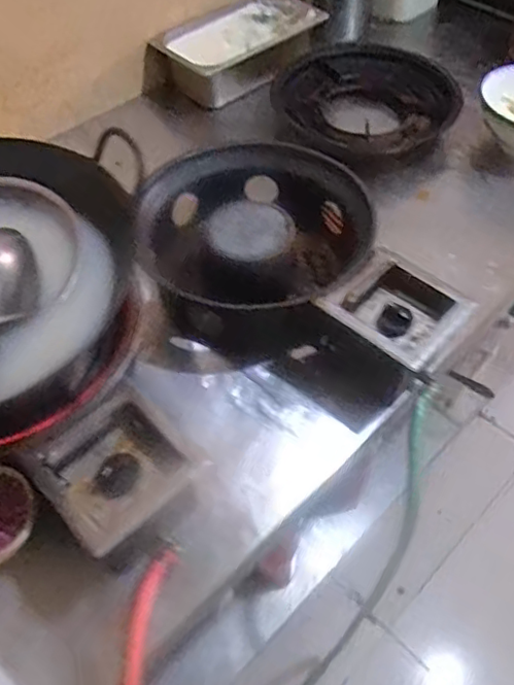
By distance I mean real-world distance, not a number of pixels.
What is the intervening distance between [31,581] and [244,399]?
0.305m

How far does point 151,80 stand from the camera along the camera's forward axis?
1.171 m

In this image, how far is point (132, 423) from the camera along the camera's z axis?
0.671m

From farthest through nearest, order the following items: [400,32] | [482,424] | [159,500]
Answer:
[482,424], [400,32], [159,500]

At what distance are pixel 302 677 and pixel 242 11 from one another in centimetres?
131.6

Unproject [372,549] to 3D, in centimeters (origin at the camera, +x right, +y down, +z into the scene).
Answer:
(23.5, 42.0, 125.5)

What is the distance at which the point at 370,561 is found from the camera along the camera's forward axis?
4.113ft

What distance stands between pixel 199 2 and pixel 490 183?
64.2 centimetres

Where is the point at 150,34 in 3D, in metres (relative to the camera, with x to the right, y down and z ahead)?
(-0.195, -0.567, 1.126)

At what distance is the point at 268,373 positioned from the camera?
2.595 feet

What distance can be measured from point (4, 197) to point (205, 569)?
490 millimetres

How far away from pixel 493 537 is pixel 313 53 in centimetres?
122.1

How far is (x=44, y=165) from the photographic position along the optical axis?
787 mm

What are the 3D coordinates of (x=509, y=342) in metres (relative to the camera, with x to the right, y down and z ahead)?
(0.531, 0.000, 1.282)

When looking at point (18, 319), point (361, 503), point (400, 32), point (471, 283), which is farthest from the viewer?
point (400, 32)

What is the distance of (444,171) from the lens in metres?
1.052

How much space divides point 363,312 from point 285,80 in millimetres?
600

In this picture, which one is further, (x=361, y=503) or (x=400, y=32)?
(x=400, y=32)

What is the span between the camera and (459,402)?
1297mm

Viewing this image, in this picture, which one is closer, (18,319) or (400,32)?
(18,319)

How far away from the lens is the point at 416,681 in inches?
47.25

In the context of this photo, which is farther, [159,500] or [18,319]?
[18,319]

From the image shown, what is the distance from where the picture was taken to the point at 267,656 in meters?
1.208
